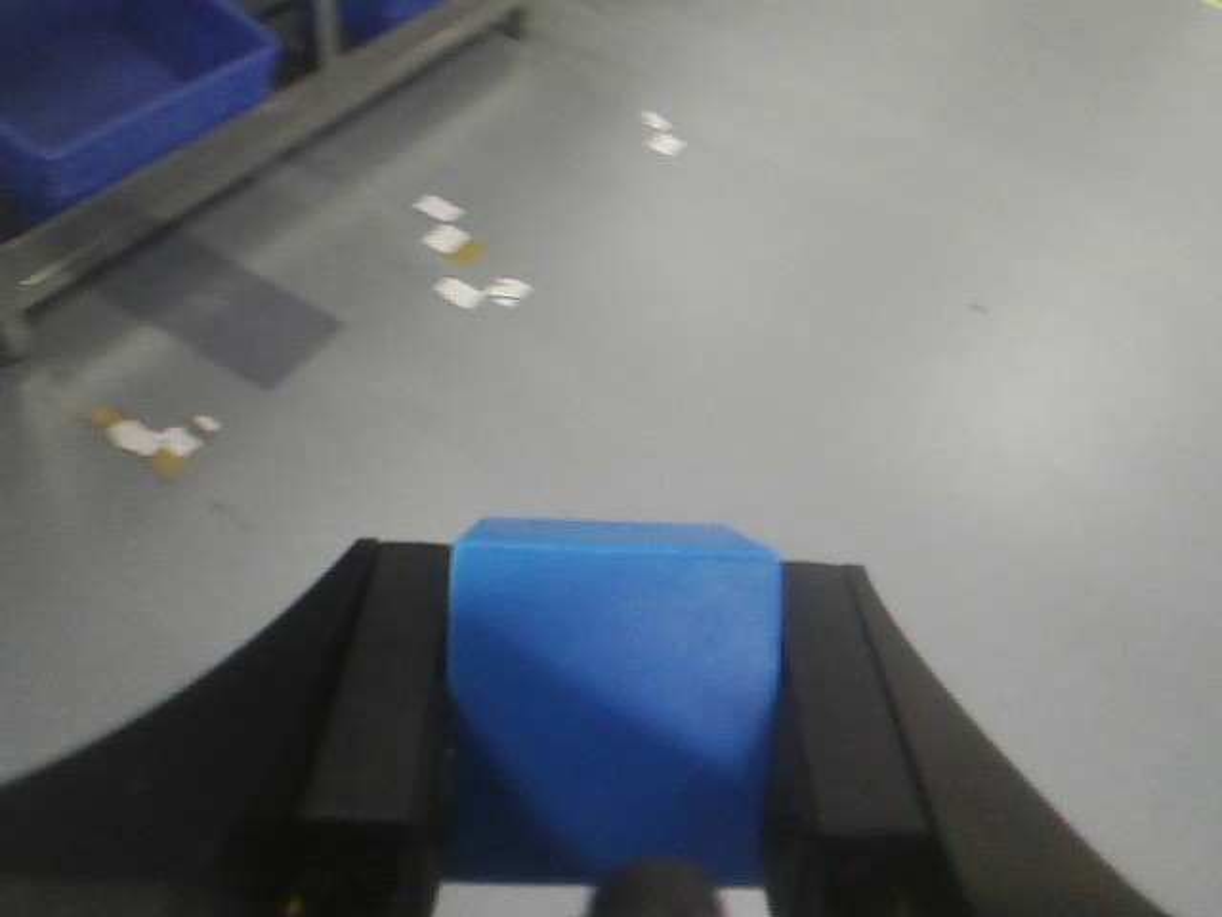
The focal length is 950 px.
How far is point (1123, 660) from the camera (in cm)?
126.3
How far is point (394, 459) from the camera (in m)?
1.120
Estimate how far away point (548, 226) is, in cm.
147.0
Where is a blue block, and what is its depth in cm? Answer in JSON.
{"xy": [617, 644], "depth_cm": 10.0}
